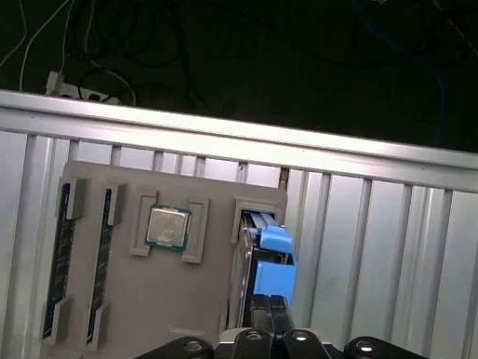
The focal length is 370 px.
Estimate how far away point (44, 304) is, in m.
0.310
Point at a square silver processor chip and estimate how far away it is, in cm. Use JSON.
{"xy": [168, 222], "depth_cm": 32.2}
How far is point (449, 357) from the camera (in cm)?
35.3
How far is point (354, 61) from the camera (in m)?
1.180
